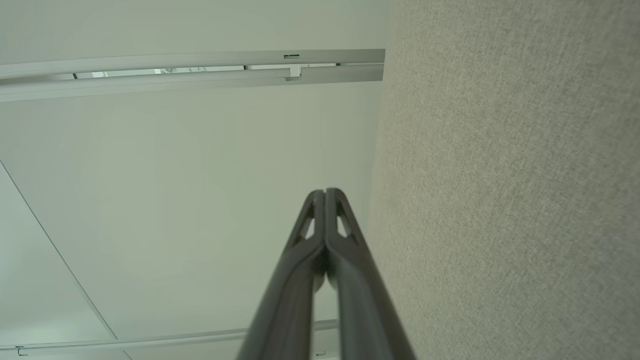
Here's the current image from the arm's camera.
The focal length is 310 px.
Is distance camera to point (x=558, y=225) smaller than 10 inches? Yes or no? yes
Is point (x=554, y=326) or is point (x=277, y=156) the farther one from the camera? The farther one is point (x=277, y=156).
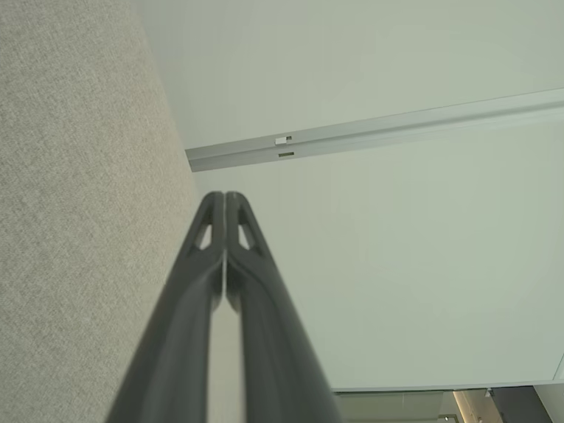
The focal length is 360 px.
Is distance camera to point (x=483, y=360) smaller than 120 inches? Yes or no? yes
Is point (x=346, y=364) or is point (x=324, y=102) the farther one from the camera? The farther one is point (x=346, y=364).
